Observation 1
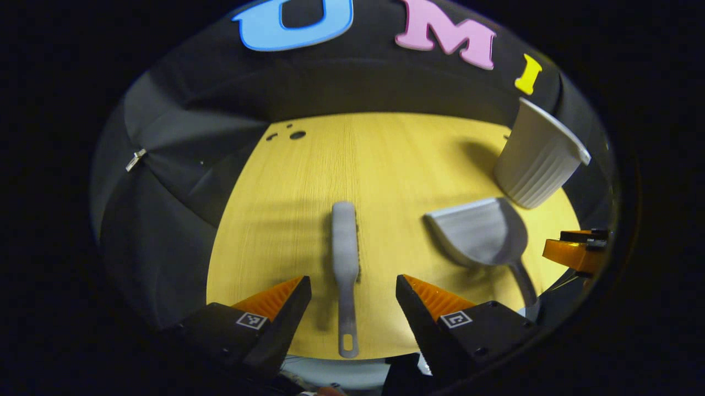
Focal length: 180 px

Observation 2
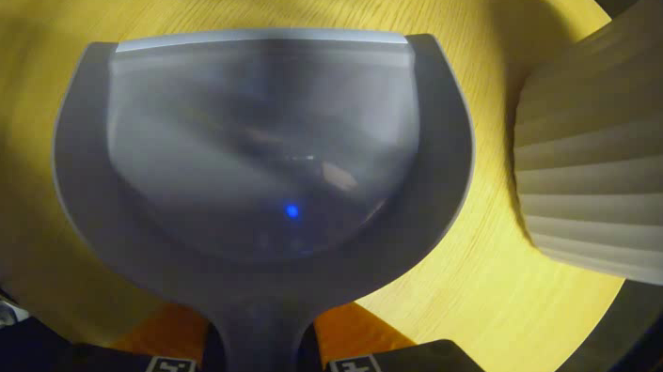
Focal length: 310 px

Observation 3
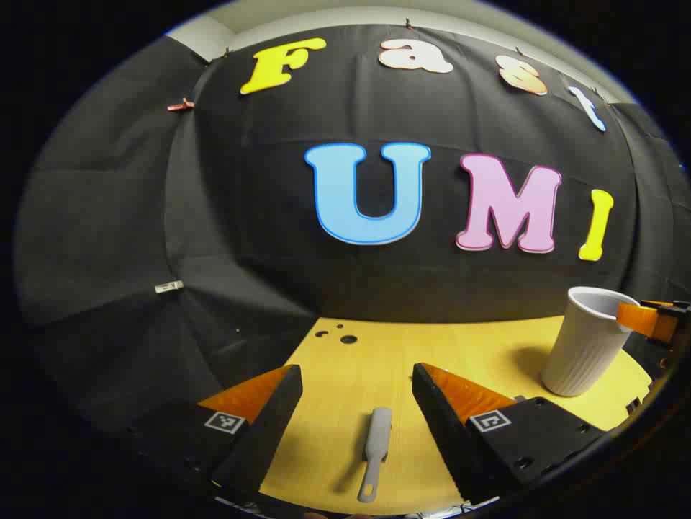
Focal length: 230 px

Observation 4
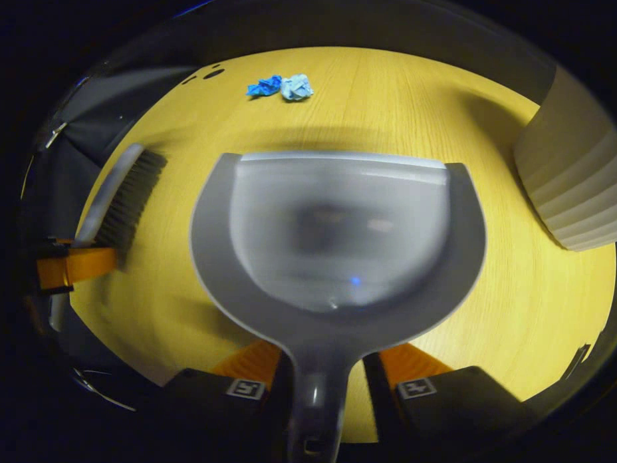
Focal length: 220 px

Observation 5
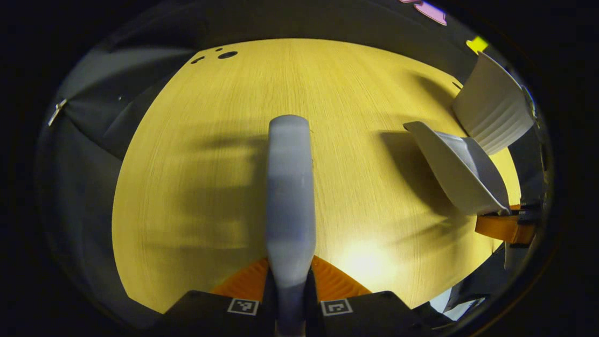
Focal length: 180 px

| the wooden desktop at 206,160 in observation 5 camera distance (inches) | 8 |
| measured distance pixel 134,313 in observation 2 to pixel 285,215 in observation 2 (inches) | 5 |
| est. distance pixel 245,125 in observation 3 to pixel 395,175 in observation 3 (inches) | 17 |
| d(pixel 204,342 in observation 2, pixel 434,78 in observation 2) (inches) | 7 |
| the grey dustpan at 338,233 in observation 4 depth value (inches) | 6 |
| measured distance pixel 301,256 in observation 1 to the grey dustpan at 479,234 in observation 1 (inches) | 13 |
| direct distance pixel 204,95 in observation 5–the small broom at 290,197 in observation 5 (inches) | 11 |
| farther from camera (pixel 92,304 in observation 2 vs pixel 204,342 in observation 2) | pixel 92,304 in observation 2 |
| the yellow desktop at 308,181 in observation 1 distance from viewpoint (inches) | 16 |
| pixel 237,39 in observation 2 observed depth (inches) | 6 |
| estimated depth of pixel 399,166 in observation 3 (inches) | 19 |
